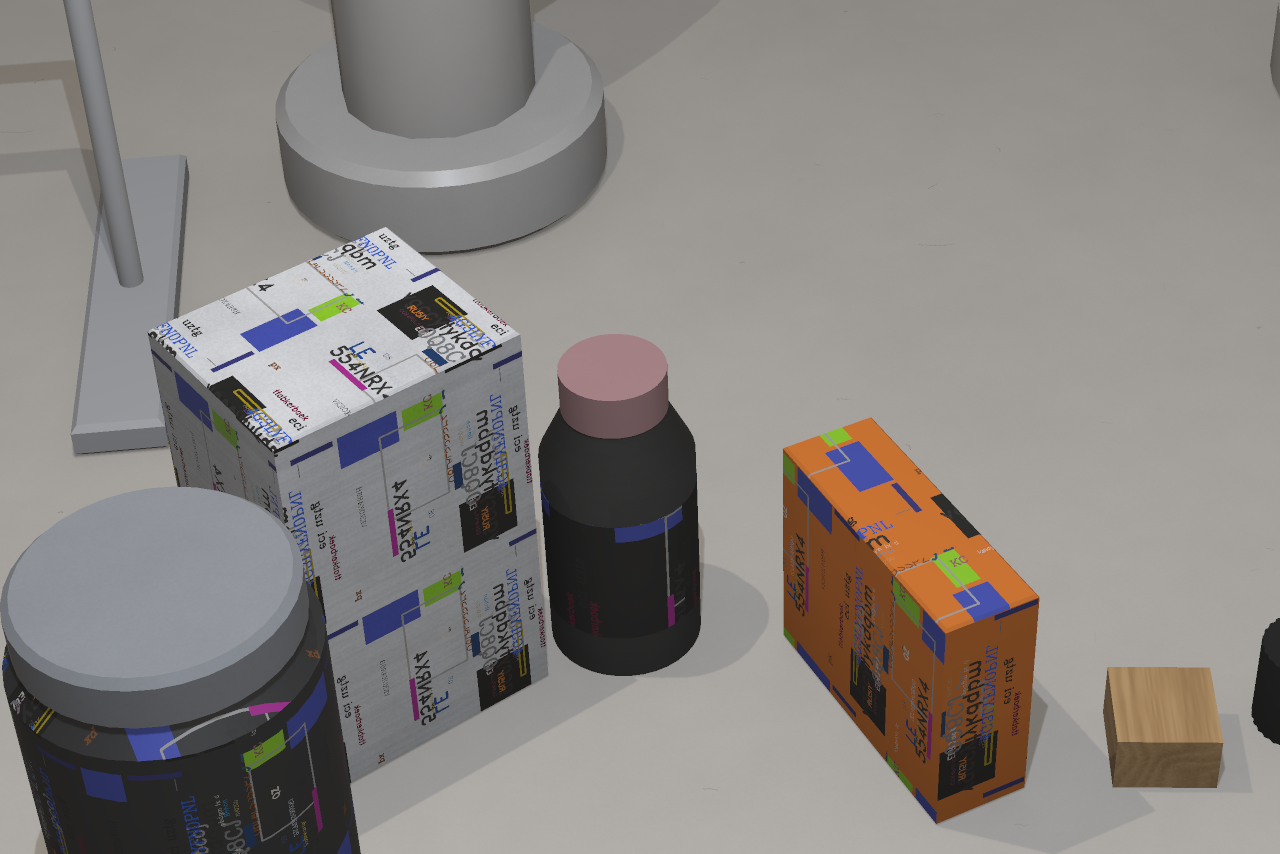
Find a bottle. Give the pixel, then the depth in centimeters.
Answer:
(620, 511), 71.5 centimeters

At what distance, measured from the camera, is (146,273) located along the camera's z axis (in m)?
0.90

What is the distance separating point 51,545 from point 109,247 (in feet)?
1.13

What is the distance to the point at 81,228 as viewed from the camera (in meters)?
0.94

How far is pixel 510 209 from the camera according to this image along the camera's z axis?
913 millimetres

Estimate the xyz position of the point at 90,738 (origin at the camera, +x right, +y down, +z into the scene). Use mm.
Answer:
(-118, 67, 561)

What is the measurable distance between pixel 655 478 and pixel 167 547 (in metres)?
0.17

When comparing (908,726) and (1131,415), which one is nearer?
(908,726)

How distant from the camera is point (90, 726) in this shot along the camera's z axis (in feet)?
1.84

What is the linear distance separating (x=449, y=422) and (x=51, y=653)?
15.1cm

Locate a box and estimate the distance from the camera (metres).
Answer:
(908,618), 0.678 metres

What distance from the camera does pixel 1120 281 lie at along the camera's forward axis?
35.23 inches

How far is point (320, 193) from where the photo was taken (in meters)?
0.92

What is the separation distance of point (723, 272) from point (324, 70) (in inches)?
6.70

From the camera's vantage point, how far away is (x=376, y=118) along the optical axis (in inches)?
36.17

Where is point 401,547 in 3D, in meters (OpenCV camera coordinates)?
(-0.063, 0.032, 0.689)

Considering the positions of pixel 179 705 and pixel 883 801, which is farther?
pixel 883 801

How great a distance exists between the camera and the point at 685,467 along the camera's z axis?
0.72 metres
